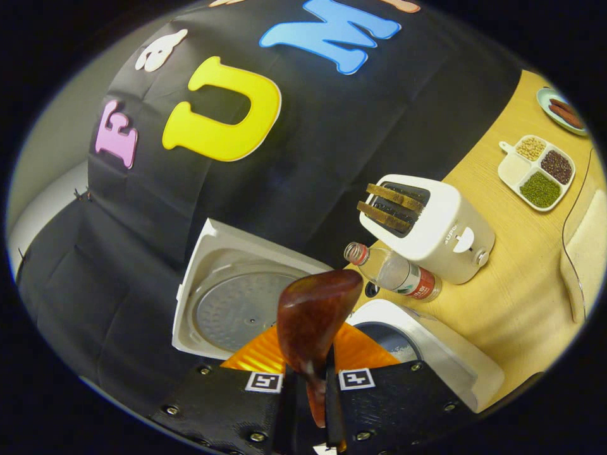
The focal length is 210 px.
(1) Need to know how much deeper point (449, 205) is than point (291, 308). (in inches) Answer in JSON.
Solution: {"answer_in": 5.2}
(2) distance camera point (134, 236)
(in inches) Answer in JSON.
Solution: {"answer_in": 23.4}
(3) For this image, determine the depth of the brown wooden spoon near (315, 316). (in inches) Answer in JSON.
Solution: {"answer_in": 2.6}
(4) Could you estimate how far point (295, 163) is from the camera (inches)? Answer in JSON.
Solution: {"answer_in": 18.8}
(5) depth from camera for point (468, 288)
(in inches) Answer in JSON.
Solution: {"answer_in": 9.6}
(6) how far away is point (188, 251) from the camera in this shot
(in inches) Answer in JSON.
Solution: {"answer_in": 25.0}
